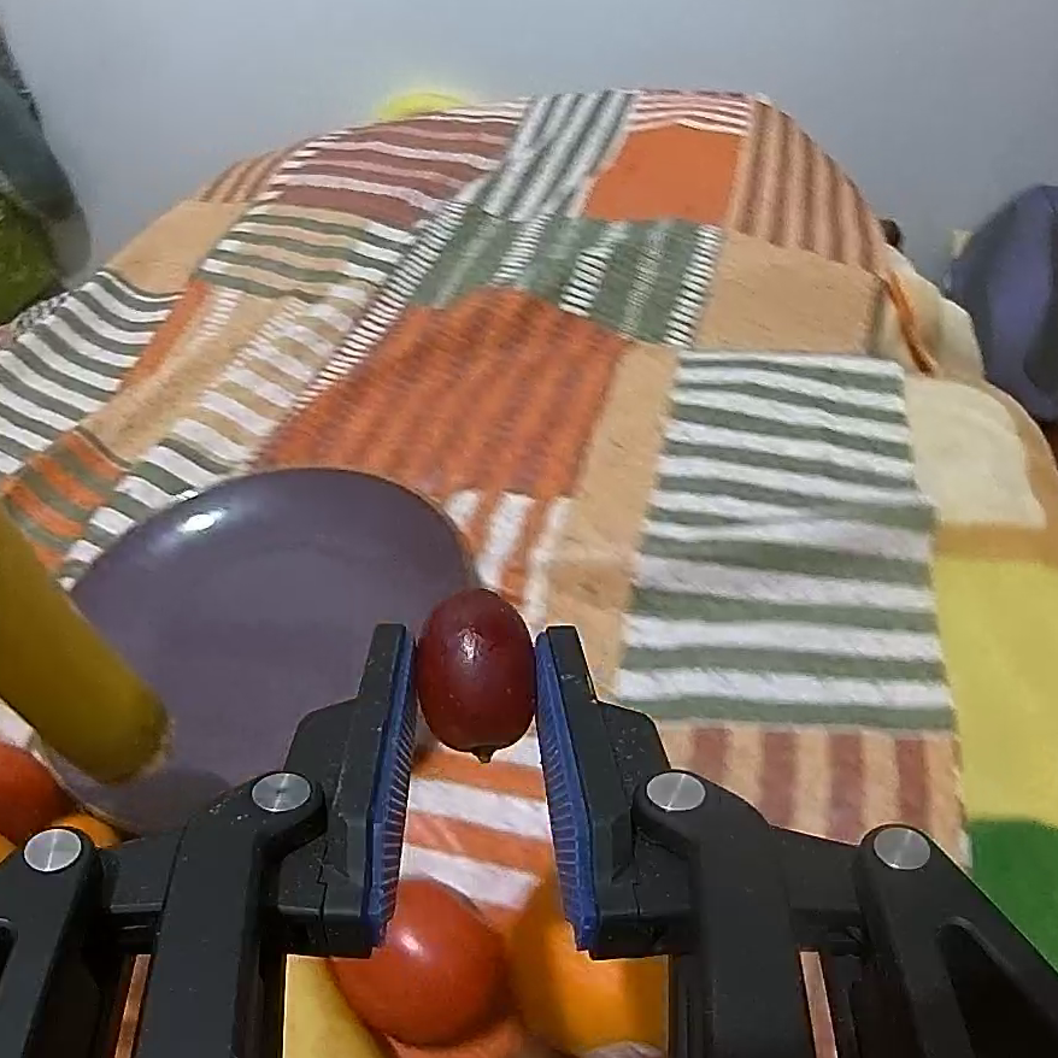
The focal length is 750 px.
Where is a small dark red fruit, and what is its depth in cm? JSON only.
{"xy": [474, 668], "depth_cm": 11.0}
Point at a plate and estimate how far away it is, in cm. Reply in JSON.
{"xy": [272, 589], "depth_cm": 31.1}
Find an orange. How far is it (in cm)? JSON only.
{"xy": [592, 987], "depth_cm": 14.4}
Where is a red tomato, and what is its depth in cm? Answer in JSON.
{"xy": [423, 963], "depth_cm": 15.3}
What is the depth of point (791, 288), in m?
0.462
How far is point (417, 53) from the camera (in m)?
1.241
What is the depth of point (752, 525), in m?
0.285
